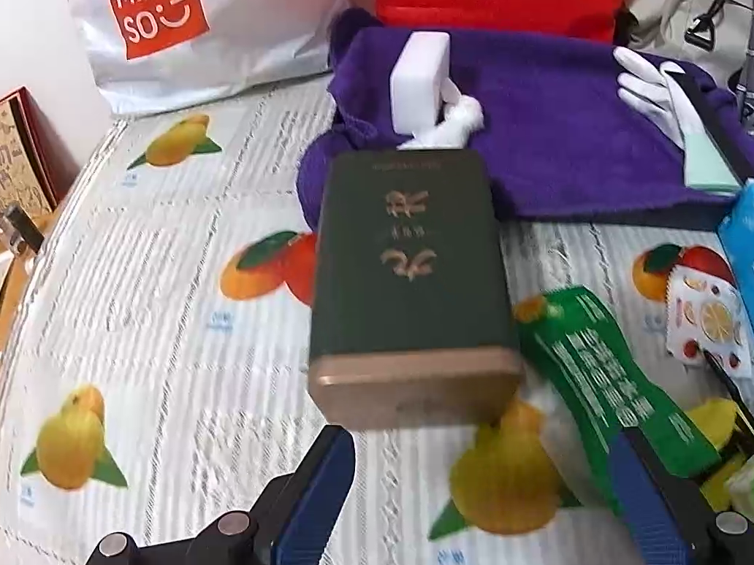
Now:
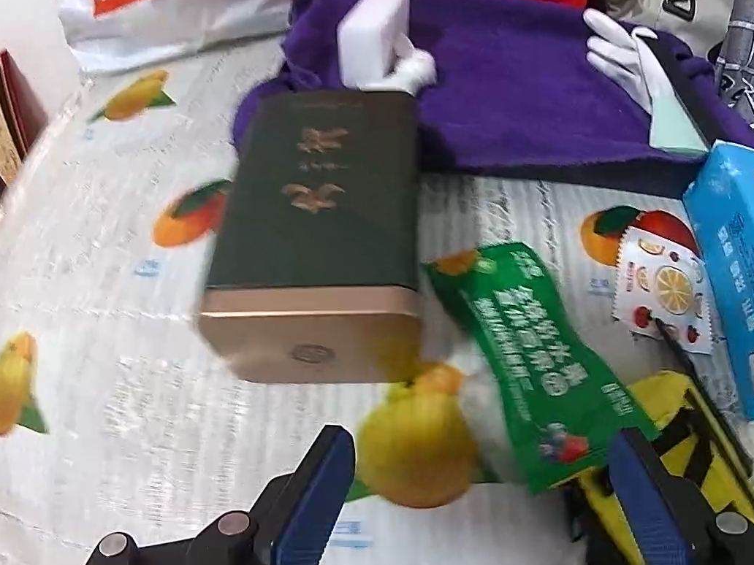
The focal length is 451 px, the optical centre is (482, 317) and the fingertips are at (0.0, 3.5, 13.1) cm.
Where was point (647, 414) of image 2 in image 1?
[707, 440]
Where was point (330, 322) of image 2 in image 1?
[442, 382]
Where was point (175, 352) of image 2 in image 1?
[260, 403]
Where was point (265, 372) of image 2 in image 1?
[365, 423]
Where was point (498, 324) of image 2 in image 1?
[573, 366]
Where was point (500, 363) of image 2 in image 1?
[580, 402]
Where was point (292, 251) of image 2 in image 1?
[398, 317]
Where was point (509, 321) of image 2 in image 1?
[582, 362]
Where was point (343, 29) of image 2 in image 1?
[393, 78]
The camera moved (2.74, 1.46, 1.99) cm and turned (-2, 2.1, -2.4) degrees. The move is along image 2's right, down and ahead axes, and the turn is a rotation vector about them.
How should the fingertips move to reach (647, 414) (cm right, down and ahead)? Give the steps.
In image 1: (707, 440)
Lens distortion: too large to triangulate
Depth by eye ~ 16.5 cm
Right of the camera ~ 6.5 cm
Down from the camera ~ 3.8 cm
From the fingertips = (right, down, depth) - fingertips = (6.5, 3.8, 16.5) - (0.0, 3.5, 13.1) = (6.5, 0.3, 3.4) cm
Would the fingertips close on that exact spot? no
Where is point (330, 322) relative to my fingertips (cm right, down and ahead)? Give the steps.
In image 1: (442, 382)
Lens distortion: small
Corrected for the turn = (442, 382) rotated by (2, -2.1, 2.4) degrees = (423, 364)
Disparity in x = 423 - 330 = 93 px
Pixels from centre = 423 - 482 = -59 px
Depth = (focal length * move right - pixels from centre * move ahead) / disparity = (451 * 2.74 - (-59) * 1.99) / 93 = (1235.74 - (-117.41)) / 93 = 1353.15 / 93 = 14.6 cm
Right of the camera ~ -5.1 cm
Down from the camera ~ 0.2 cm
From the fingertips = (right, down, depth) - fingertips = (-5.1, 0.2, 14.6) - (0.0, 3.5, 13.1) = (-5.1, -3.3, 1.5) cm
Would the fingertips close on that exact spot? no
